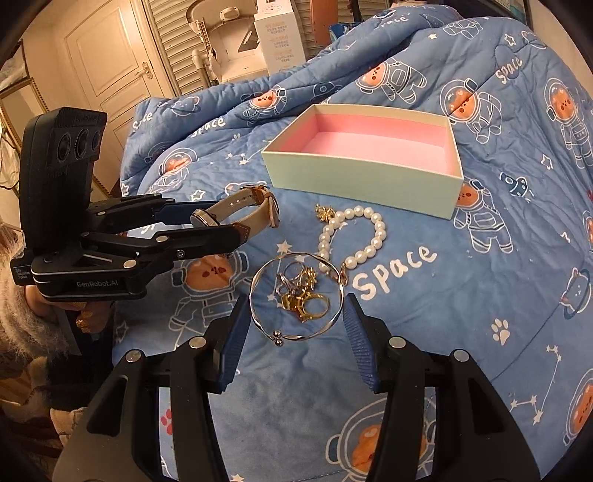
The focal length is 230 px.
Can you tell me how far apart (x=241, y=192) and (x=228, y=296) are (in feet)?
0.275

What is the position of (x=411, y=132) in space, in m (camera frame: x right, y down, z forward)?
(0.160, -0.148, 0.261)

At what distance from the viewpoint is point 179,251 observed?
0.376 feet

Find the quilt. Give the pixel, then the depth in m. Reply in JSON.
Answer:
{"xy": [481, 297], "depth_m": 0.127}

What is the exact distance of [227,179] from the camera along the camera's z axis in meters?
0.281

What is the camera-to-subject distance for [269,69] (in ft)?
1.705

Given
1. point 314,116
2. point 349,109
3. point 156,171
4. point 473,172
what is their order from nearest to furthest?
point 473,172
point 349,109
point 314,116
point 156,171

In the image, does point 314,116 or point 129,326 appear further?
point 314,116

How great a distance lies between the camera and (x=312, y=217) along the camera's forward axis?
0.216 meters

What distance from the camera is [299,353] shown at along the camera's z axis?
137 millimetres

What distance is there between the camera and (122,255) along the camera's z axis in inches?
3.93

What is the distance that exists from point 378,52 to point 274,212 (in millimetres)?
371

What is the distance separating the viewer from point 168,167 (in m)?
0.335

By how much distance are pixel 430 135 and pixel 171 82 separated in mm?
1558

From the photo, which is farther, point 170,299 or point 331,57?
point 331,57

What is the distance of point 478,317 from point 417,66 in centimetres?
32.5

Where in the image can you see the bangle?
[296,297]

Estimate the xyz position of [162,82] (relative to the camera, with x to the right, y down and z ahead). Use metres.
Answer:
(-1.182, -1.393, 1.407)

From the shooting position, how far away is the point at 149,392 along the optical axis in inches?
2.13
